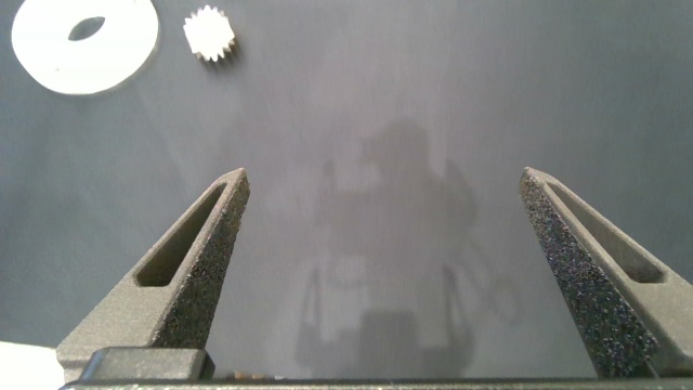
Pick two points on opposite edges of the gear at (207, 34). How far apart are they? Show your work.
Real span ≈ 4.0 cm
Edges: (189, 43), (230, 25)
Apparent span = sqrt((230 - 189)^2 + (43 - 25)^2) = 45 px
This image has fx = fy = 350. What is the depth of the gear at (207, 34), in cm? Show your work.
Depth = focal length * real span / apparent span = 350 * 4.0 / 45 = 31.1 cm
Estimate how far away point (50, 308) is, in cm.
27.7
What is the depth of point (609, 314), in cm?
7.8
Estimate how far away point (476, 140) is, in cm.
29.7
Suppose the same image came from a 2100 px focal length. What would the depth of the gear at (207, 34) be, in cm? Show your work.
Depth = focal length * real span / apparent span = 2100 * 4.0 / 45 = 186.7 cm
